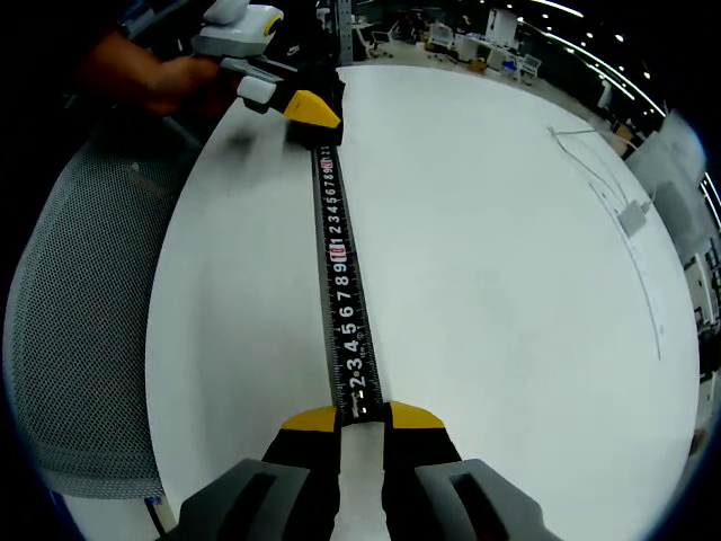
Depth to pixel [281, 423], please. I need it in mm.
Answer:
120 mm
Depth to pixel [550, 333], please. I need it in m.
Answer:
0.134 m
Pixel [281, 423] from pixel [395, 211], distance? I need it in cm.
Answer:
16.6 cm
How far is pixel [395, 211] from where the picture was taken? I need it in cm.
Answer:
17.4 cm
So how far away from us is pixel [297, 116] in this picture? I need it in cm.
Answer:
16.8 cm
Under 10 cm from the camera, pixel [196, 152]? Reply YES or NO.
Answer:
NO
